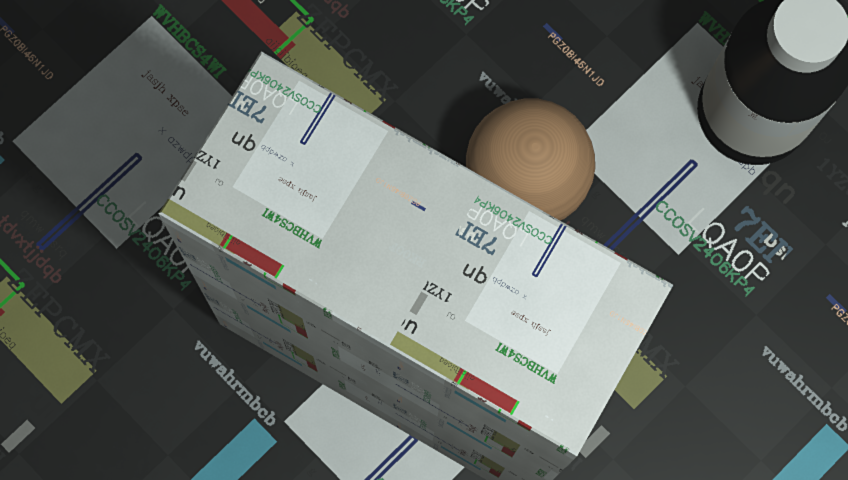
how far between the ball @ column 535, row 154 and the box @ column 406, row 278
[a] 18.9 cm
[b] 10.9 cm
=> a
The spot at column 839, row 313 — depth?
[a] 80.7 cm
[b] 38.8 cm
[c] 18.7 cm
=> a
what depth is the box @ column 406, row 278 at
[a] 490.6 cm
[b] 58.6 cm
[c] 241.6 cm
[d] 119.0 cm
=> b
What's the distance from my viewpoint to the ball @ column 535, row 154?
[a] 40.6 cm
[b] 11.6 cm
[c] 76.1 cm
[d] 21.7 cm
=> c
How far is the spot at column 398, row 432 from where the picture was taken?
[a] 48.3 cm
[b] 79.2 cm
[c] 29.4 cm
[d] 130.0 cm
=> b
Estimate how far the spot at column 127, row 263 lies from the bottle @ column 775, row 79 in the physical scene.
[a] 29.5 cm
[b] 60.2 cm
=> a
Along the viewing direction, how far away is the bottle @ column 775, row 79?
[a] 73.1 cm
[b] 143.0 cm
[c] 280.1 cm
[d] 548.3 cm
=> a
